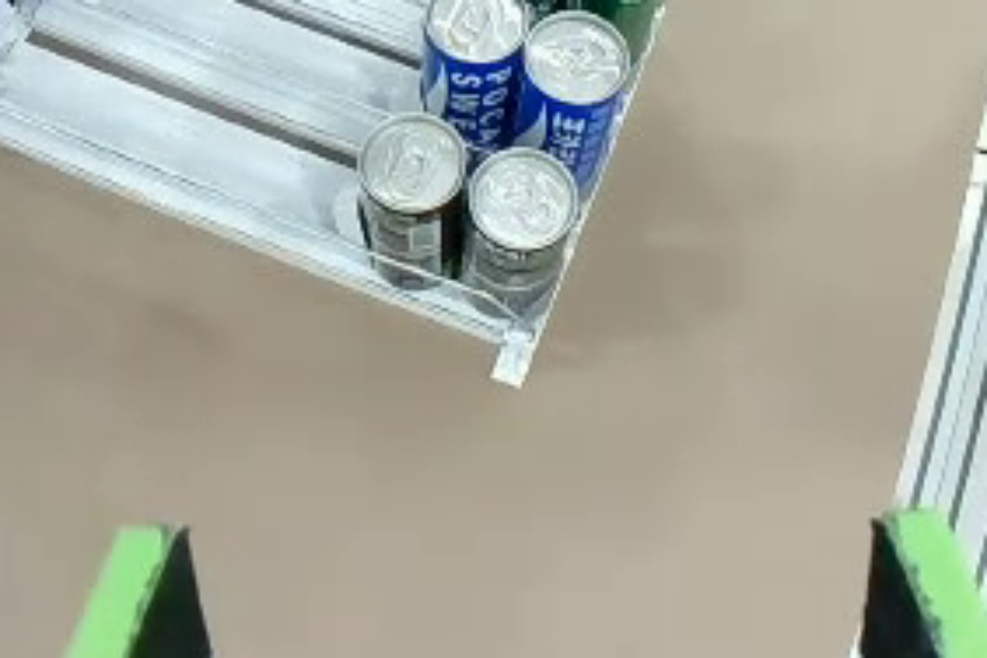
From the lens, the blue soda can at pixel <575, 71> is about 60.1 cm away.
